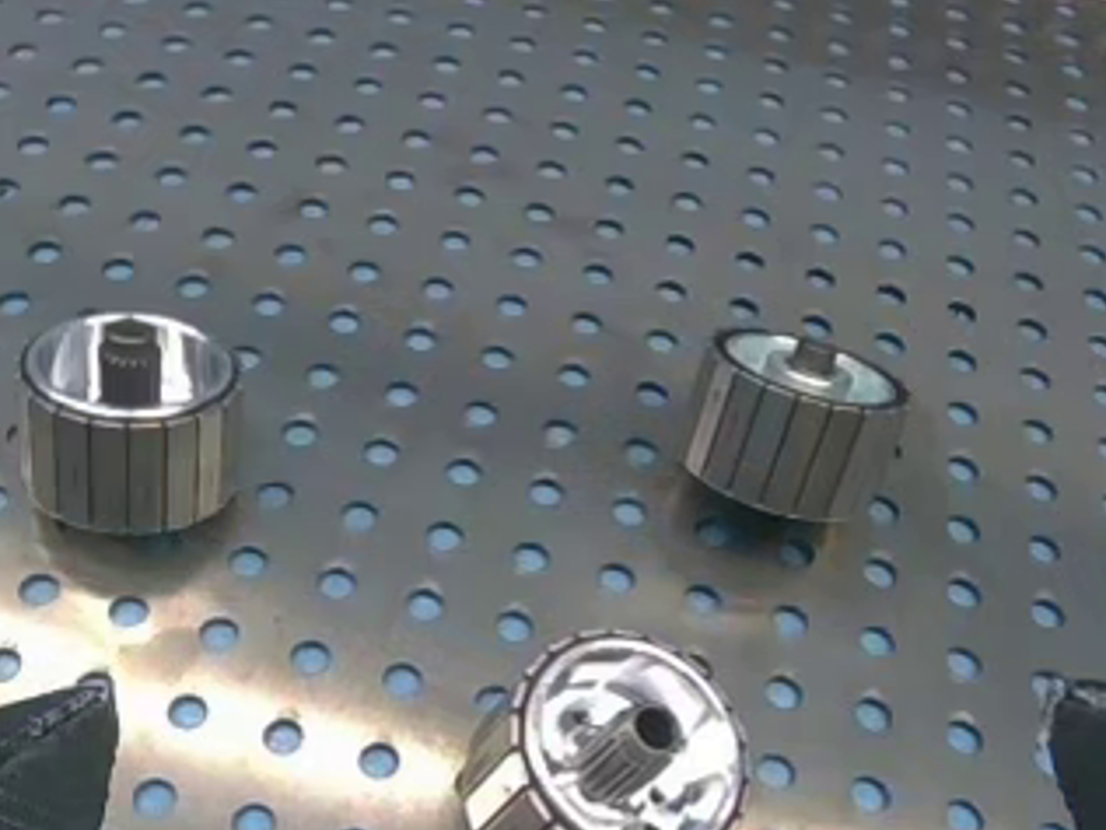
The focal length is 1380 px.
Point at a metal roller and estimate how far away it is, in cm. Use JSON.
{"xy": [796, 425], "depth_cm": 24.3}
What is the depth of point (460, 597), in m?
0.247
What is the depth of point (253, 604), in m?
0.240
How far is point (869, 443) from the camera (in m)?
0.245
